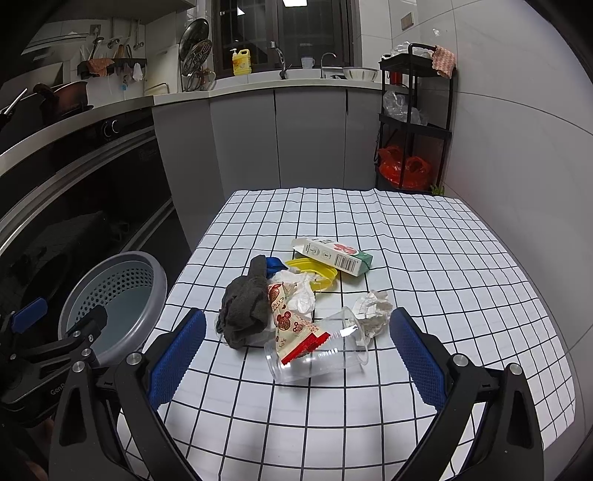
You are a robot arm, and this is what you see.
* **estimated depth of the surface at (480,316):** 0.26 meters
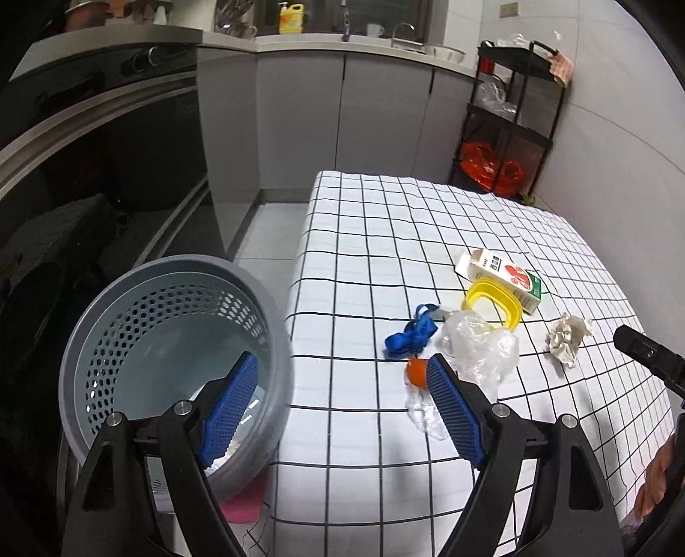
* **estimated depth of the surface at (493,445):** 0.06 meters
